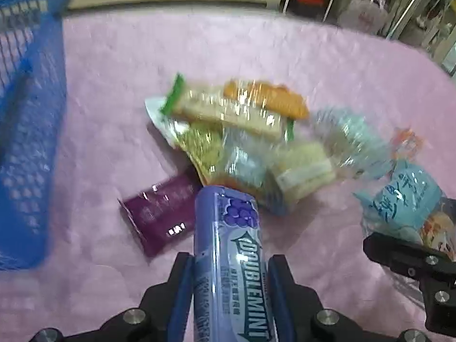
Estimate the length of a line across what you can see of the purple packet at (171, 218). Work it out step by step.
True size ≈ 5.4 cm
Edge pixels: (155, 184), (182, 239)
Size in pixels = √((182 − 155)² + (239 − 184)²) = 61 px
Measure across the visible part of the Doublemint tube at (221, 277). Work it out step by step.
True size ≈ 2.7 cm
Edge pixels: (193, 277), (264, 277)
Size in pixels = 264 − 193 = 71 px
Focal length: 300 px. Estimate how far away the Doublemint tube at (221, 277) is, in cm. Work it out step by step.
Distance = focal length × true size / size in pixels = 300 × 2.7 / 71 = 11.4 cm
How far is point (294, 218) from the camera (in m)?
0.27
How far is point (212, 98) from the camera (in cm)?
31.4
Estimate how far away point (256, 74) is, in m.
0.39
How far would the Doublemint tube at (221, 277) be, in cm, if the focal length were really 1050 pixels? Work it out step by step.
Distance = focal length × true size / size in pixels = 1050 × 2.7 / 71 = 39.9 cm
